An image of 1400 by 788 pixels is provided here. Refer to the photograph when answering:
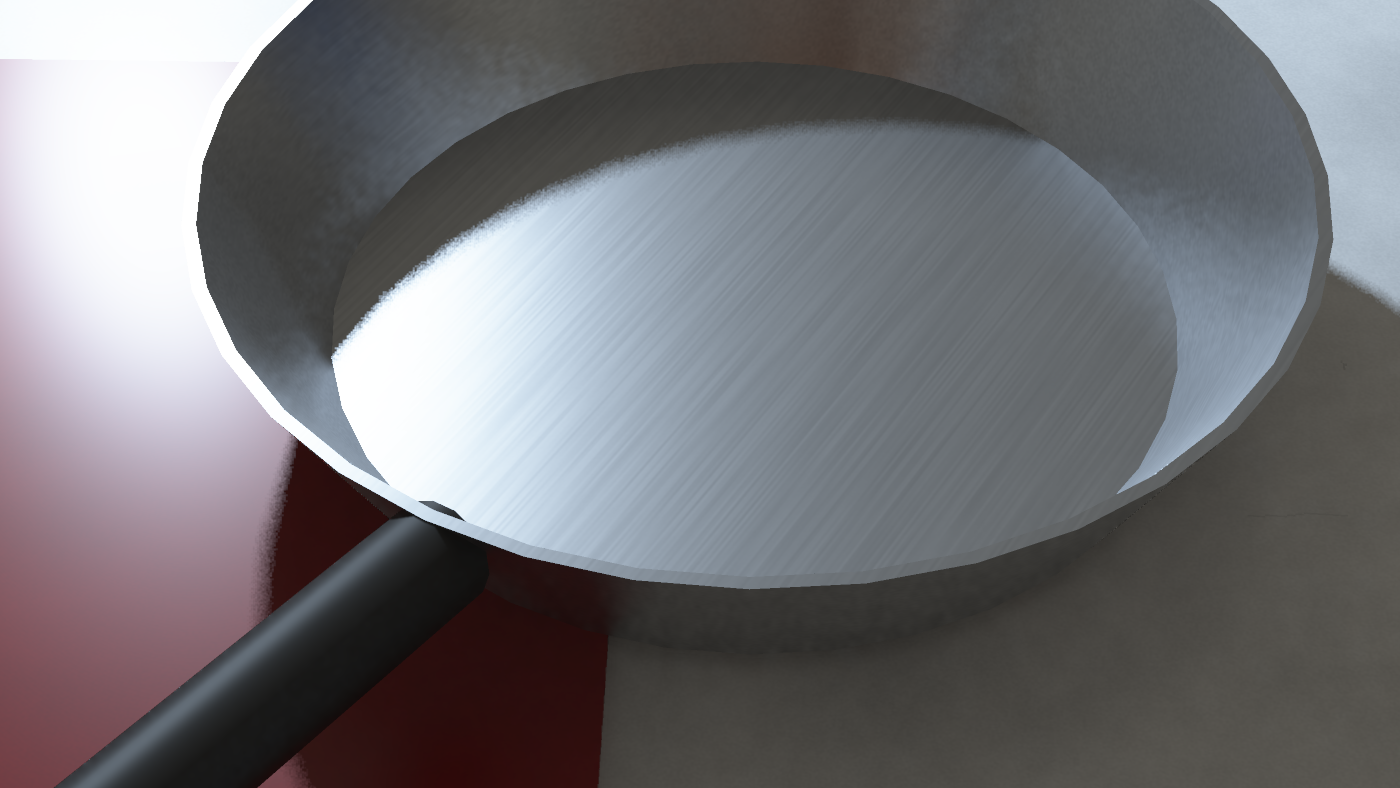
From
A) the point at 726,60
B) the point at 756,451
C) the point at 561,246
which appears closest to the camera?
the point at 756,451

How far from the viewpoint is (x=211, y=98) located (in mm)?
677

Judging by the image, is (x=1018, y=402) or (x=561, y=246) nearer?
(x=1018, y=402)

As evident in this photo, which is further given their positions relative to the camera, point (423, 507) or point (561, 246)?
point (561, 246)

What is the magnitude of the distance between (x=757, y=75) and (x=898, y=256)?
75 millimetres

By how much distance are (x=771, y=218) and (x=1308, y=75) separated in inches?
5.83

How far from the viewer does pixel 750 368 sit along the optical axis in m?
0.599

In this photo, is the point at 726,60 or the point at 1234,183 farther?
the point at 726,60

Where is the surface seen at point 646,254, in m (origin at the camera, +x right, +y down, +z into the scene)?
(-0.012, -0.032, 0.627)

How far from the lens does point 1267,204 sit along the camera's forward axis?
0.594 metres

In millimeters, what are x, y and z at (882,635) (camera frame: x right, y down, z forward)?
(36, 47, 543)

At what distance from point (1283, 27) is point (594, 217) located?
0.624ft

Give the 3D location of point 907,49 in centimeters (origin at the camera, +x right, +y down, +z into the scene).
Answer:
(5.0, -8.3, 67.2)

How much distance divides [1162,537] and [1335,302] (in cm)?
8.7

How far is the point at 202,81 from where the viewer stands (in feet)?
2.236

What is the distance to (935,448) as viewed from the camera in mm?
581

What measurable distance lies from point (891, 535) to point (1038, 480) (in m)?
0.035

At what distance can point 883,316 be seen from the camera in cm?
61.1

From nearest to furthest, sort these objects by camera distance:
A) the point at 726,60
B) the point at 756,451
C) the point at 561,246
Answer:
the point at 756,451
the point at 561,246
the point at 726,60

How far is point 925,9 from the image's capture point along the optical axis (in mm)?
669

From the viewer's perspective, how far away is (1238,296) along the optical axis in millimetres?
588

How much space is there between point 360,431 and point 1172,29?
0.676ft

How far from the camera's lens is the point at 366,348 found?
605 millimetres
